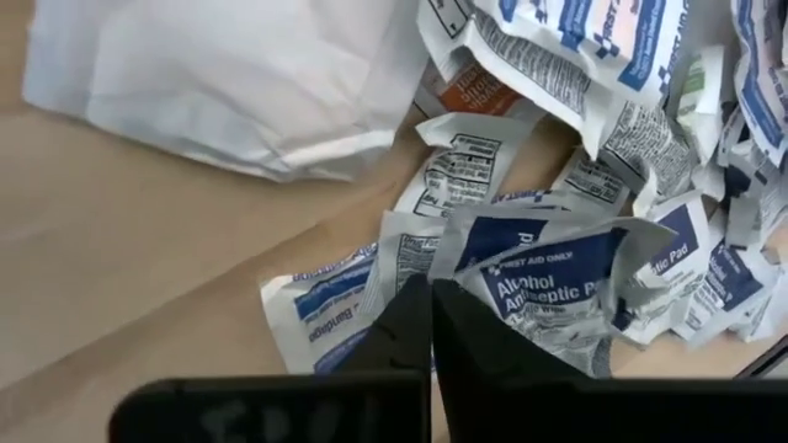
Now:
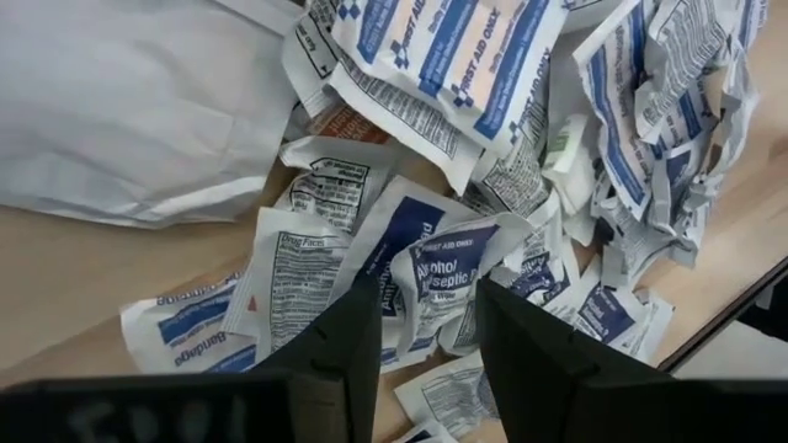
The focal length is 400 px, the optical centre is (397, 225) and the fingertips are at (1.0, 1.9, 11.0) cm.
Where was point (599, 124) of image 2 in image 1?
[738, 54]
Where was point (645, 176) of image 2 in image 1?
[785, 114]
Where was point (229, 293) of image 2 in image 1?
[356, 270]
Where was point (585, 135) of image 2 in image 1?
[724, 69]
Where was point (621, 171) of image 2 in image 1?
[756, 110]
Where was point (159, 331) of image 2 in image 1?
[295, 307]
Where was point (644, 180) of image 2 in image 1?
[783, 118]
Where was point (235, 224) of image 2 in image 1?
[359, 185]
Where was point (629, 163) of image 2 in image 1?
[767, 98]
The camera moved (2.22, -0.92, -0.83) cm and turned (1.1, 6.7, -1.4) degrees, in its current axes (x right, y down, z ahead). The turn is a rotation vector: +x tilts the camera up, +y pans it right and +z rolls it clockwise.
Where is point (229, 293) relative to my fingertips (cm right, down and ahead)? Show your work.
In image 1: (356, 270)
Lens distortion: small
Without the rotation = (356, 270) rotated by (-1.1, -6.7, 1.4) degrees = (307, 277)
Parallax in x = 307 - 229 = 78 px
Pixels from centre = 307 - 397 = -90 px
Depth = (focal length × move right - pixels from centre × move ahead) / parallax = (400 × 2.22 - (-90) × (-0.83)) / 78 = (888 - 74.7) / 78 = 813.3 / 78 = 10.4 cm
Right of the camera = (x - centre x) × depth / focal length = (229 - 397) × 10.4 / 400 = -4.4 cm
Down from the camera = (y - centre y) × depth / focal length = (293 - 225) × 10.4 / 400 = 1.8 cm
Offset = (right, down, depth) - fingertips = (-4.4, 1.8, 10.4) - (1.0, 1.9, 11.0) = (-5.4, -0.1, -0.6) cm
Would the fingertips close on that exact spot? no
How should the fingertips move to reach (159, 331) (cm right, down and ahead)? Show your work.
In image 1: (295, 307)
Lens distortion: small
Without the rotation = (295, 307) rotated by (-1.1, -6.7, 1.4) degrees = (241, 315)
Parallax in x = 241 - 159 = 82 px
Pixels from centre = 241 - 397 = -156 px
Depth = (focal length × move right - pixels from centre × move ahead) / parallax = (400 × 2.22 - (-156) × (-0.83)) / 82 = (888 - 129.48) / 82 = 758.52 / 82 = 9.3 cm
Right of the camera = (x - centre x) × depth / focal length = (159 - 397) × 9.3 / 400 = -5.5 cm
Down from the camera = (y - centre y) × depth / focal length = (331 - 225) × 9.3 / 400 = 2.5 cm
Offset = (right, down, depth) - fingertips = (-5.5, 2.5, 9.3) - (1.0, 1.9, 11.0) = (-6.5, 0.6, -1.7) cm
Would the fingertips close on that exact spot? no
